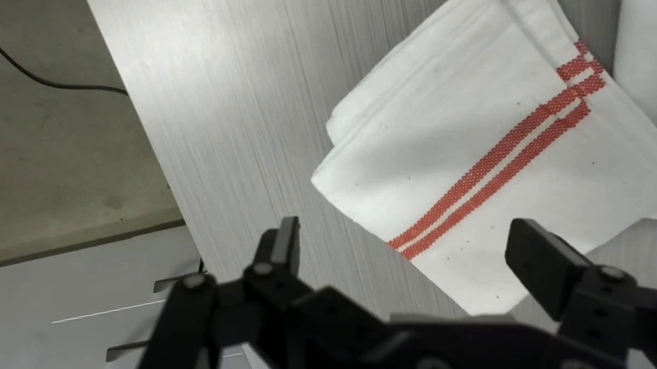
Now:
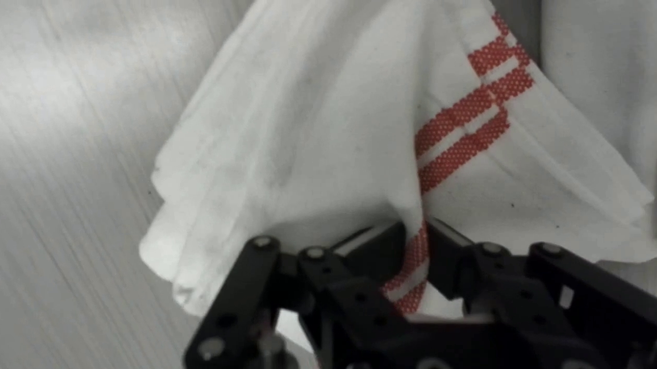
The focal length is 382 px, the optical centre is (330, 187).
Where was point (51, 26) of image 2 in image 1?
[295, 42]
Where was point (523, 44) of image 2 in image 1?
[598, 60]
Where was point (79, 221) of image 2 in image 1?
[286, 163]
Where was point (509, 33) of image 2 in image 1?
[587, 53]
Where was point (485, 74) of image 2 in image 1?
[569, 79]
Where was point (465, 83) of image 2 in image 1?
[556, 88]
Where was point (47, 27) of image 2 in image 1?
[293, 42]
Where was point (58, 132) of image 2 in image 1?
[285, 106]
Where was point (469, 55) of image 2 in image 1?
[557, 68]
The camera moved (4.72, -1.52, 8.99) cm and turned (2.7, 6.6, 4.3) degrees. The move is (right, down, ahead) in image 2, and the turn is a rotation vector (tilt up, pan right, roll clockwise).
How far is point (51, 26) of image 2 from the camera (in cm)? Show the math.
Match in image 1: (295, 42)
Lens distortion: small
Without the rotation = (295, 42) rotated by (-2.7, -6.6, -4.3) degrees = (241, 64)
Parallax in x = 241 - 51 = 190 px
Pixels from centre = 241 - 330 = -89 px
Depth = (focal length * move right - pixels from centre * move ahead) / parallax = (382 * 4.72 - (-89) * 8.99) / 190 = (1803.04 - (-800.11)) / 190 = 2603.15 / 190 = 13.7 cm
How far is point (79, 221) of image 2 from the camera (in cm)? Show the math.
Match in image 1: (286, 163)
Lens distortion: small
Without the rotation = (286, 163) rotated by (-2.7, -6.6, -4.3) degrees = (240, 186)
Parallax in x = 240 - 79 = 161 px
Pixels from centre = 240 - 330 = -90 px
Depth = (focal length * move right - pixels from centre * move ahead) / parallax = (382 * 4.72 - (-90) * 8.99) / 161 = (1803.04 - (-809.1)) / 161 = 2612.14 / 161 = 16.2 cm
